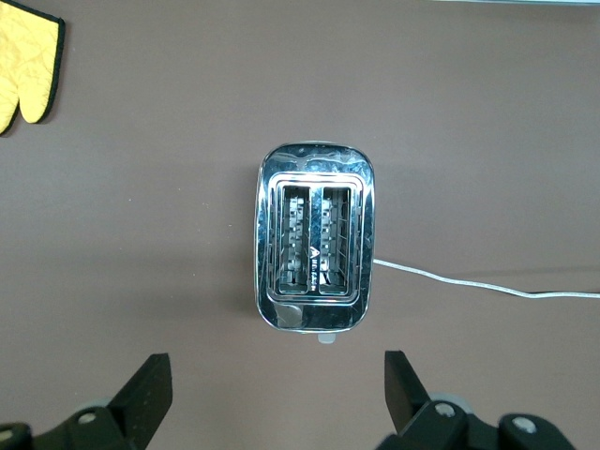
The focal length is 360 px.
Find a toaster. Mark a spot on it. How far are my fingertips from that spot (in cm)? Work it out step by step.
Where the fingertips would meet: pixel (278, 358), depth ≈ 16.4 cm
Toaster: pixel (317, 237), depth ≈ 47.7 cm
Forward = object depth − fingertip depth = 47.7 − 16.4 = 31.3 cm
Right of the fingertips ≈ 3.0 cm
Down from the fingertips ≈ -4.5 cm
Straight-line distance = √(forward² + right² + down²) = √(31.3² + 3.0² + (-4.5)²) = 31.8 cm
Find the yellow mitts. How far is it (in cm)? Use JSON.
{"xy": [23, 66], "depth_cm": 59.8}
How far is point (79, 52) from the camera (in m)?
0.62
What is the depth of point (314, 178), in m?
0.45
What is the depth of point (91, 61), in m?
0.62
